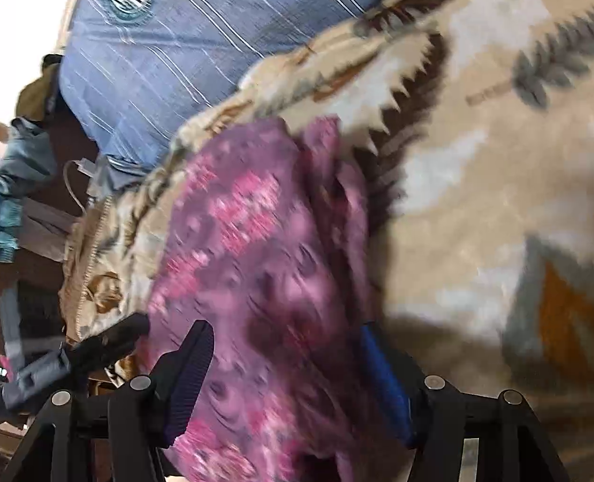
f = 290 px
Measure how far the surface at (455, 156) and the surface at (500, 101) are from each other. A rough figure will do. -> I get 5 centimeters.
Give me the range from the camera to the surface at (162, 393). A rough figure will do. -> 7 centimeters, roughly.
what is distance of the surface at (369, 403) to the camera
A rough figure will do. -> 11 centimeters.
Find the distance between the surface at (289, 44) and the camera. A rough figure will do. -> 31 centimeters.
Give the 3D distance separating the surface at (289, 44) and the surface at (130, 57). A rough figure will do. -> roughly 32 centimeters
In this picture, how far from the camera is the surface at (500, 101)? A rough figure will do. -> 12 centimeters, roughly.
